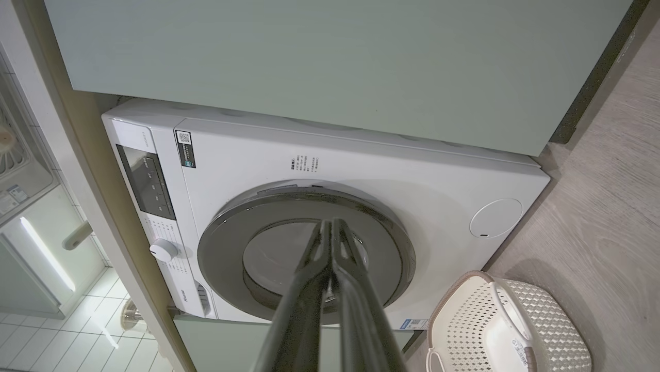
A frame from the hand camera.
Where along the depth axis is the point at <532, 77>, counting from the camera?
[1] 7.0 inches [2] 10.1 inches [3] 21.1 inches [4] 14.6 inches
4
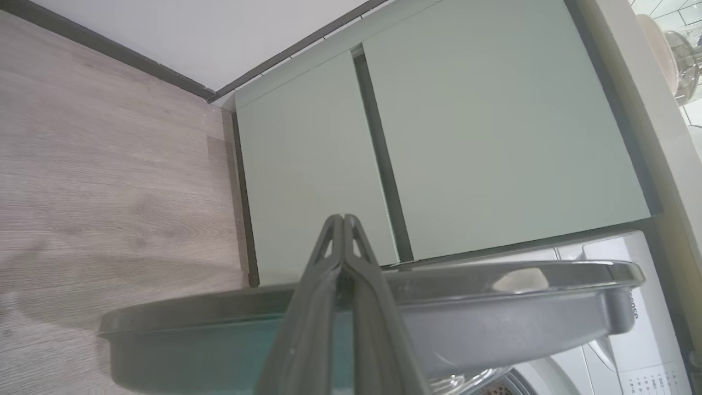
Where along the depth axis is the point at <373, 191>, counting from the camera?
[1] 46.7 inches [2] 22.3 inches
2
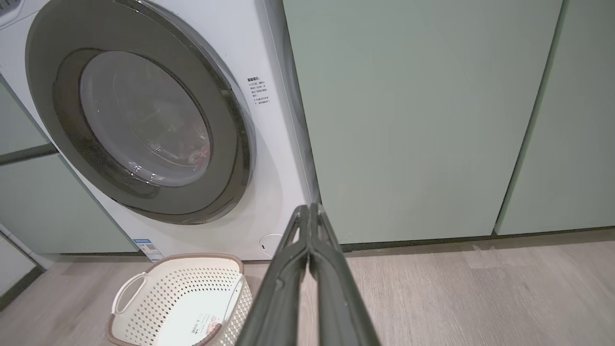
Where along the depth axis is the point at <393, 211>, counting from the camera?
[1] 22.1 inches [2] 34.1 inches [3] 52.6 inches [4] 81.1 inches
1
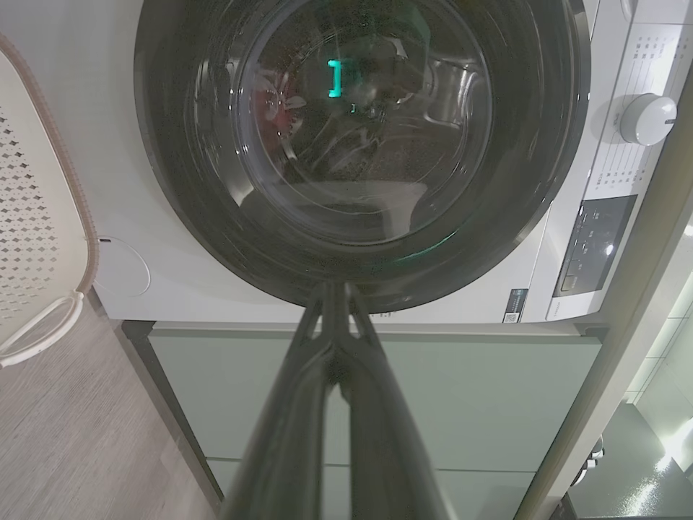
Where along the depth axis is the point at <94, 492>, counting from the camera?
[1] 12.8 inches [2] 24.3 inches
2
